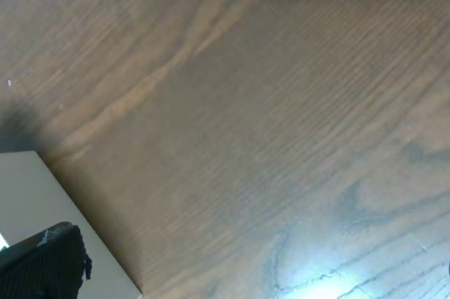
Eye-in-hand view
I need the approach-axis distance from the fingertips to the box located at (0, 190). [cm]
19.9 cm.
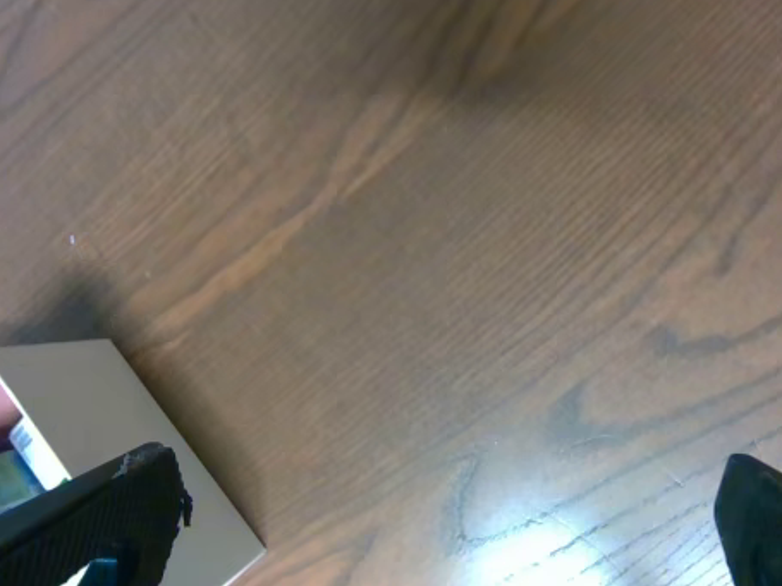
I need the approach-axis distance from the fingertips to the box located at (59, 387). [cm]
20.4 cm.
